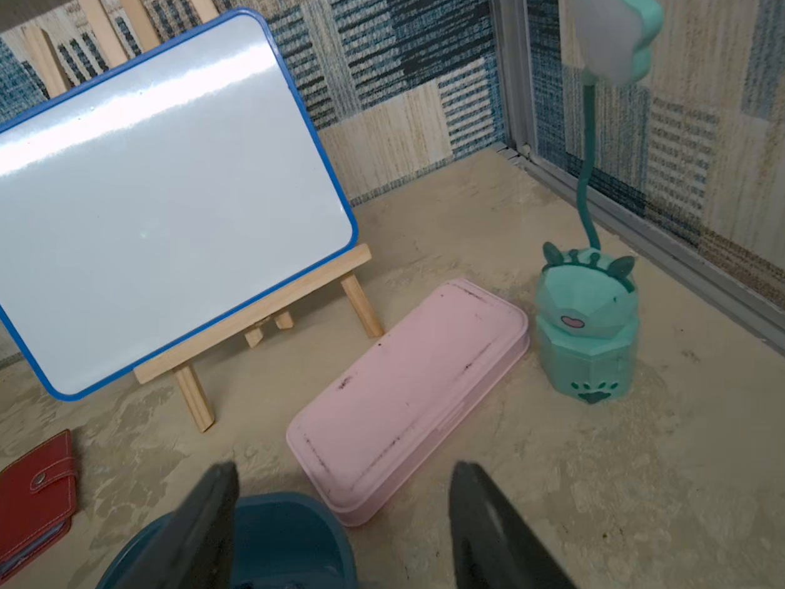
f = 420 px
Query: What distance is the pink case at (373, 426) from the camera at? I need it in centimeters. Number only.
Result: 30.9
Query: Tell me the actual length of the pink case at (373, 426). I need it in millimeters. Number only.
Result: 199
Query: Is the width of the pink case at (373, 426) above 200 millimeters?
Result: no
